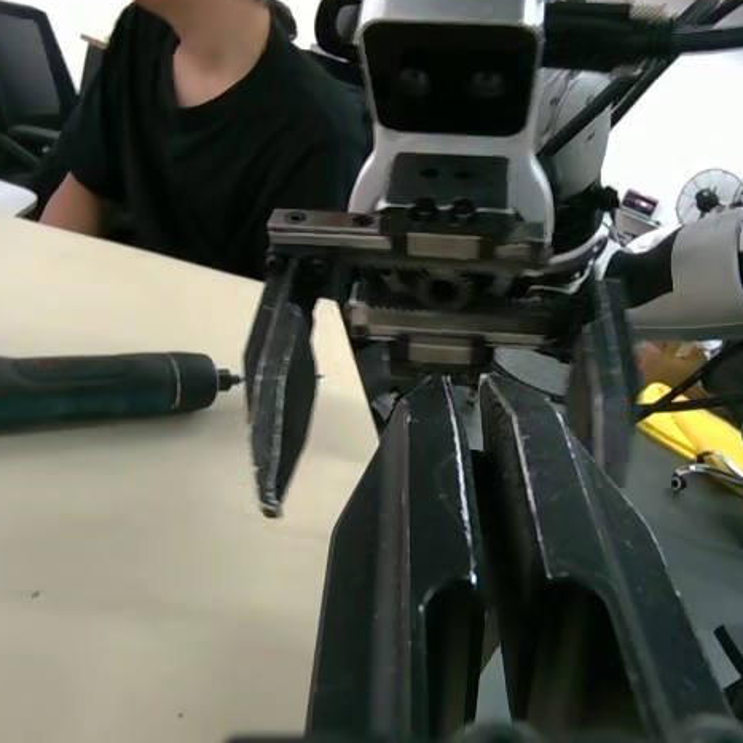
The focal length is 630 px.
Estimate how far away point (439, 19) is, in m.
0.132
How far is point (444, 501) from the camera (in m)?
0.064
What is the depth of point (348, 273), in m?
0.171
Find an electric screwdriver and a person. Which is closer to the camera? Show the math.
Electric screwdriver: at (50, 388), depth ≈ 33.3 cm
Person: at (208, 120), depth ≈ 85.2 cm
Comparison: 33.3 < 85.2
Closer: electric screwdriver
